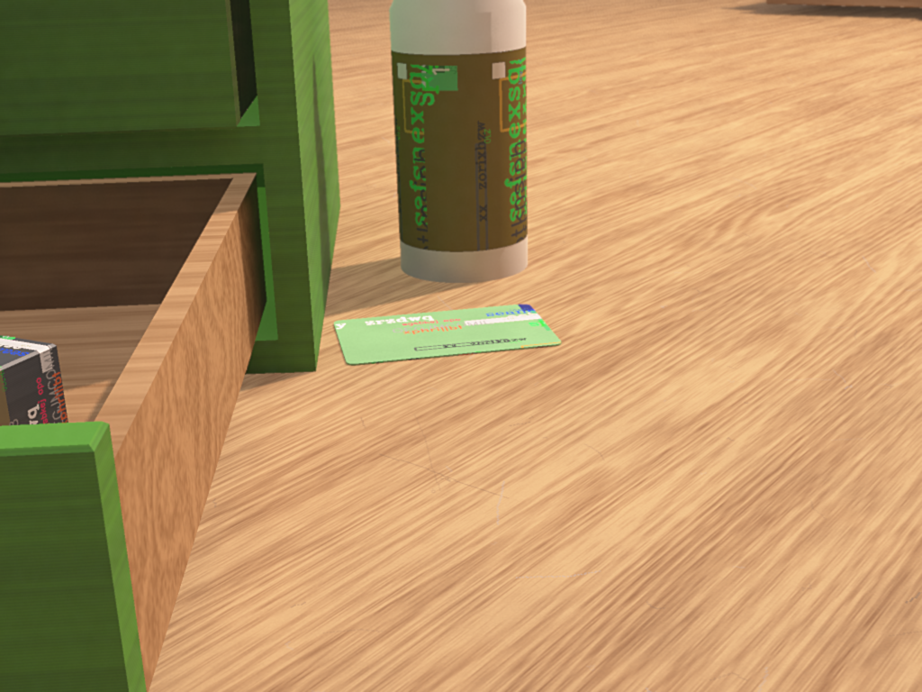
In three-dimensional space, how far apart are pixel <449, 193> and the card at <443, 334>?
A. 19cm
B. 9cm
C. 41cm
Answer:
B.
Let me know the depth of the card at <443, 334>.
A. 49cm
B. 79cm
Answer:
A.
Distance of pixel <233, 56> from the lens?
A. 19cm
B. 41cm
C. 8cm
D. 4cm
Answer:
B.
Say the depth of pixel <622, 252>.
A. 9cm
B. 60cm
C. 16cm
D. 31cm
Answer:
B.
